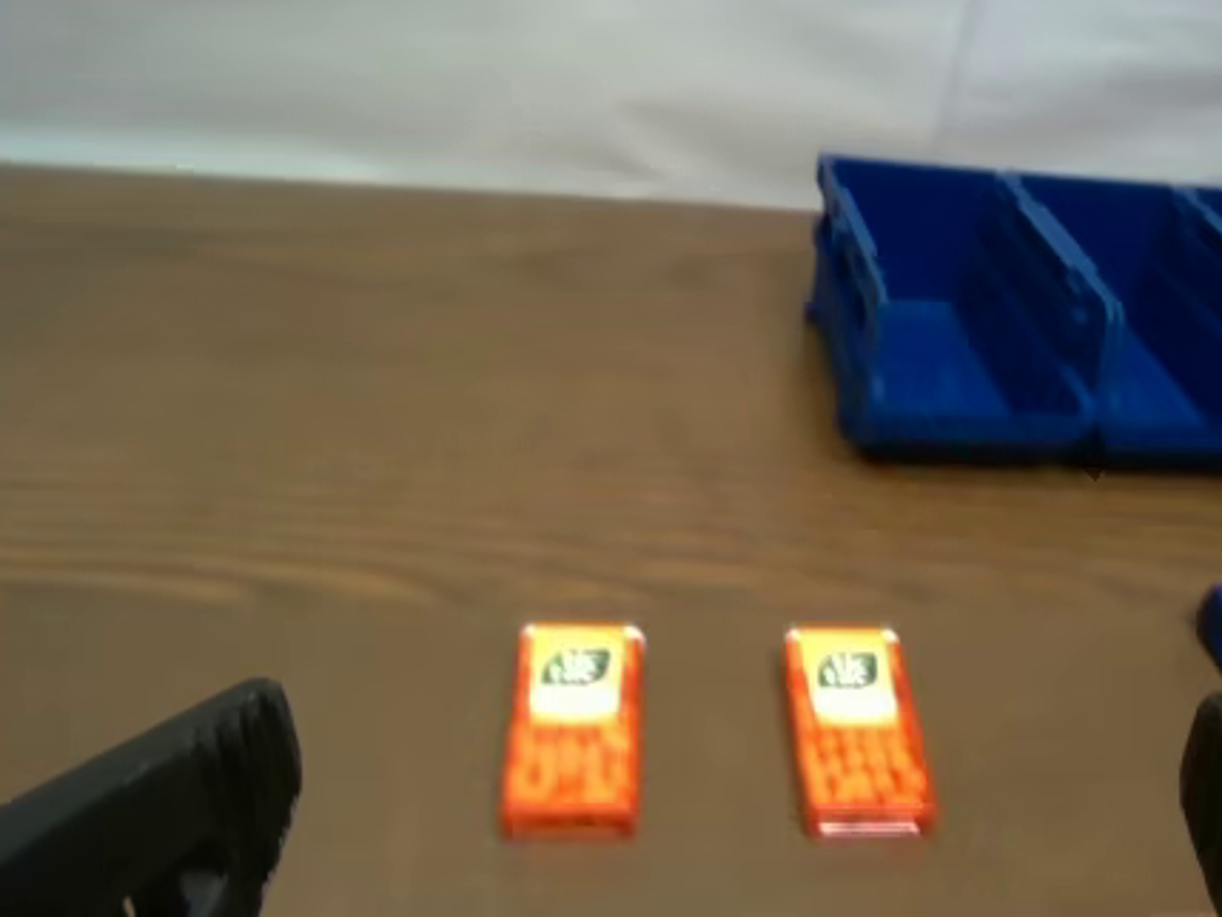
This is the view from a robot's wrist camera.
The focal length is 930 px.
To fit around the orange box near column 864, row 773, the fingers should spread 3.7 cm.
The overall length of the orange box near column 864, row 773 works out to 6.4 cm.
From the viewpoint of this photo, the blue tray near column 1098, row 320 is 37.4 cm away.
